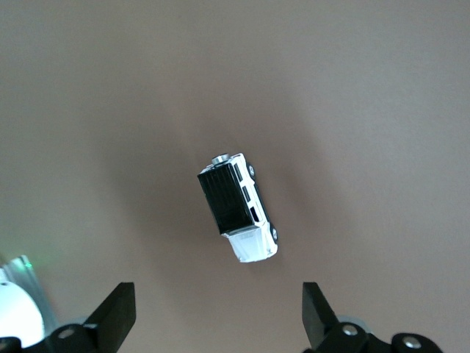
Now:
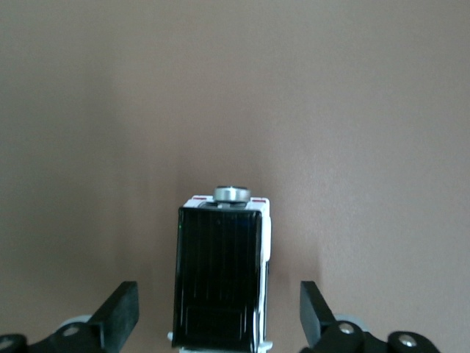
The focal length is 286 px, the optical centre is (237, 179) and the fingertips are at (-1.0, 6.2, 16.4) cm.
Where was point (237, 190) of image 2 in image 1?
[221, 156]
